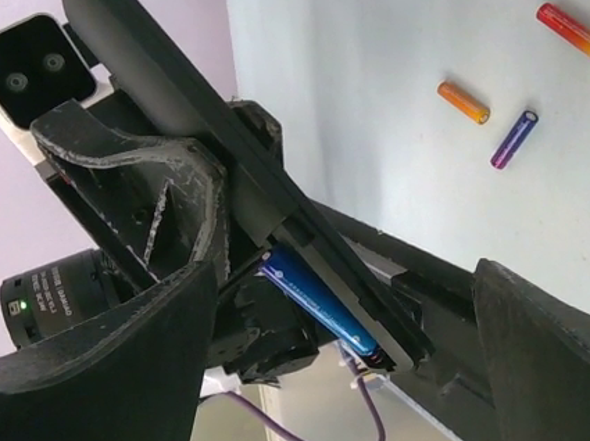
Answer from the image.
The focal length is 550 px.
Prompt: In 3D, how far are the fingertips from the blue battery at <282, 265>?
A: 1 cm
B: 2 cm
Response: B: 2 cm

